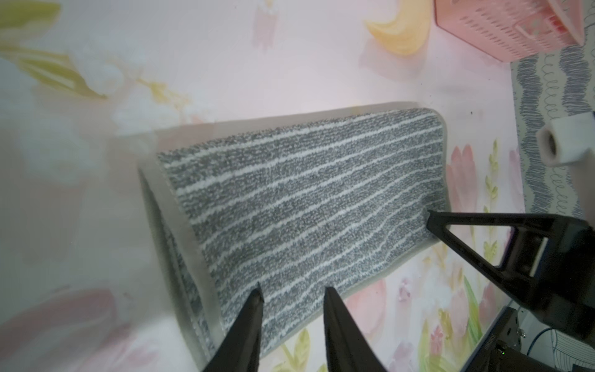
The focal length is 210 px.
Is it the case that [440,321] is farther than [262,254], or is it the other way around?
[440,321]

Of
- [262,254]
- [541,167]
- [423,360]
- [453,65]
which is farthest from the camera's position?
[541,167]

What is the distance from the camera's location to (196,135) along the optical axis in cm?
12.0

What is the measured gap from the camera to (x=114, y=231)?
10.2 cm

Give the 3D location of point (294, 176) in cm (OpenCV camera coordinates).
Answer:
(0.0, -0.3, 14.0)

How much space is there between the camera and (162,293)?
0.11 meters

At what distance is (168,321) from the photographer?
112mm

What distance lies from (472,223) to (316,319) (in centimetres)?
16.0

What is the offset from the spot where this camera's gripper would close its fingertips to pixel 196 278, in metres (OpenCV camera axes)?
(-0.052, -0.003, 0.015)

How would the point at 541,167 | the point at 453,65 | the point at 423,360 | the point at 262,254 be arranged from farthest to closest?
the point at 541,167 > the point at 453,65 > the point at 423,360 > the point at 262,254

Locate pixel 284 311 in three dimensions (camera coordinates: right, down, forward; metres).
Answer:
(-0.006, 0.082, 0.140)

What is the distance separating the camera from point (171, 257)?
113 mm

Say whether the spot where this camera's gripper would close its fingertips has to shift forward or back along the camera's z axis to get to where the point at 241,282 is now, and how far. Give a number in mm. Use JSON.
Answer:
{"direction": "forward", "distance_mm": 29}

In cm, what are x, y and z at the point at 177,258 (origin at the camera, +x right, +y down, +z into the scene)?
(-6.3, 3.9, 11.2)

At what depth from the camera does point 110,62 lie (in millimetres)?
103

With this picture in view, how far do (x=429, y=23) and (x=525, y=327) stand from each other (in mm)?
502

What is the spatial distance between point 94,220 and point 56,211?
0.53 inches

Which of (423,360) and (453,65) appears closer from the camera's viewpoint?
(423,360)

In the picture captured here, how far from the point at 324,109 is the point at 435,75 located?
0.605 ft

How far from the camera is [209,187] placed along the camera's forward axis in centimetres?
11.4

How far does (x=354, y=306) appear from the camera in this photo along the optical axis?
0.18 metres

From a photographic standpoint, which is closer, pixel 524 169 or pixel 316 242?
pixel 316 242

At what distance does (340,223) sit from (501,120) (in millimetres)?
402

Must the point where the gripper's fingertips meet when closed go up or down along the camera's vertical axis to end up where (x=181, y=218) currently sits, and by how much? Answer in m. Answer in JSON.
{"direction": "up", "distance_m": 0.033}

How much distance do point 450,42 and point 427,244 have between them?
0.25m

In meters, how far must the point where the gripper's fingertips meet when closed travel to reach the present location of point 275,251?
0.04

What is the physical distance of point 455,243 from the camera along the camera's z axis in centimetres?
20.5
